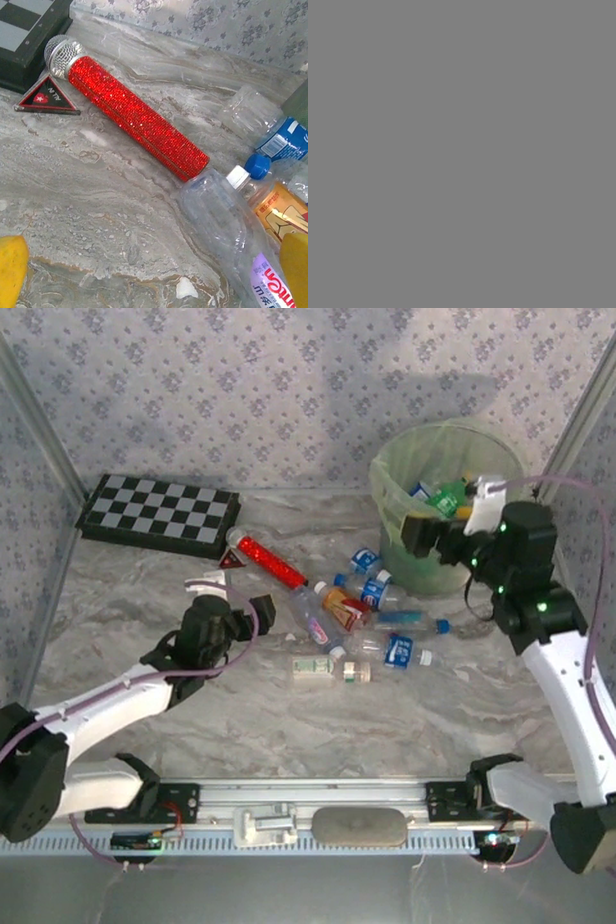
Input: What's the left-right and up-down distance between where the gripper is pointing and the small triangular tag @ (48, 99)?
Output: Left: 11.7 cm and up: 0.6 cm.
Input: What's the approach distance from the fingertips to the small triangular tag @ (48, 99)?
Output: ~21.1 cm.
